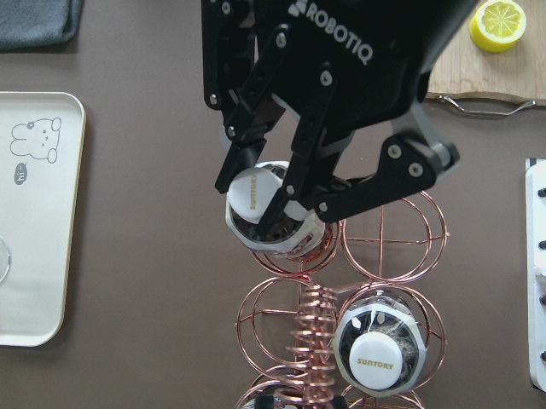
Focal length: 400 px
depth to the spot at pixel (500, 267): 46 centimetres.
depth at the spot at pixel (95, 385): 45 centimetres.
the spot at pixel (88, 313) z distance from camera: 46 centimetres.
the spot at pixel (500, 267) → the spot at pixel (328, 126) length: 39 centimetres.
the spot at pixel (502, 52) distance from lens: 48 centimetres.
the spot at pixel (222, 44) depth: 19 centimetres.
